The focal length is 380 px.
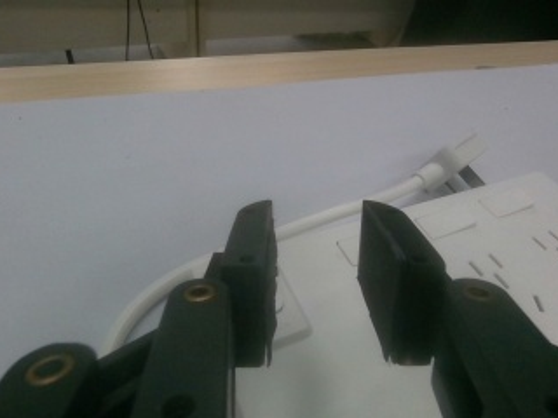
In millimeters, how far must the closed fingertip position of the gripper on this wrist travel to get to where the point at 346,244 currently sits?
55

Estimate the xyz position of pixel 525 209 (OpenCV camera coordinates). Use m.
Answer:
(0.130, 0.000, 0.197)

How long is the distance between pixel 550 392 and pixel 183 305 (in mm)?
57

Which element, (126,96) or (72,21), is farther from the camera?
(72,21)

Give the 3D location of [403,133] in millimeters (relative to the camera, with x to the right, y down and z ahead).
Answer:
(93, -57, 281)

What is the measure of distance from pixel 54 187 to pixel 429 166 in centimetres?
20.7

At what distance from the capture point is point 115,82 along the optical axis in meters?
0.320

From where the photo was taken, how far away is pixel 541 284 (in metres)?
0.162

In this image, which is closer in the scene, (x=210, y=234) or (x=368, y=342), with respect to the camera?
(x=368, y=342)

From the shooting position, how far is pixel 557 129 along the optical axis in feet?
1.035

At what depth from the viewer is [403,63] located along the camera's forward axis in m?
0.416

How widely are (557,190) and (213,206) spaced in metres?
0.194

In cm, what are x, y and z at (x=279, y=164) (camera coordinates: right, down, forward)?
(0.1, -2.8, 23.8)

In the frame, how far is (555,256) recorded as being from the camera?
6.89 inches

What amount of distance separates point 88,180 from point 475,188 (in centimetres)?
21.2

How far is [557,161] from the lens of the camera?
28.1cm

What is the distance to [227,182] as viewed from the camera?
0.221 m

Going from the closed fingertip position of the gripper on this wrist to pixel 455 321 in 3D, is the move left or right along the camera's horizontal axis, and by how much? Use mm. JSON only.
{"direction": "right", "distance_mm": 20}

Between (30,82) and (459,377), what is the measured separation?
36.2cm

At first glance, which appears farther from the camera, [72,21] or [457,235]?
[72,21]

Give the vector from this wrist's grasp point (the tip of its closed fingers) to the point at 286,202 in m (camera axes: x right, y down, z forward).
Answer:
(-0.006, -0.011, 0.101)

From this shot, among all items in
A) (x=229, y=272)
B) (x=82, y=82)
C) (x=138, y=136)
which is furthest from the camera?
(x=82, y=82)

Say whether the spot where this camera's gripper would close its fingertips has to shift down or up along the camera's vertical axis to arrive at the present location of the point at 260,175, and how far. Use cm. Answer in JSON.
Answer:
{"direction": "up", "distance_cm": 2.8}

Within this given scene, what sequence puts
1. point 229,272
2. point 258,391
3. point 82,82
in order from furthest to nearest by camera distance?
1. point 82,82
2. point 258,391
3. point 229,272

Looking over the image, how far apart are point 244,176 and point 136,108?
0.327ft

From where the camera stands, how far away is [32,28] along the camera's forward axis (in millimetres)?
1109

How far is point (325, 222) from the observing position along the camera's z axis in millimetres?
186
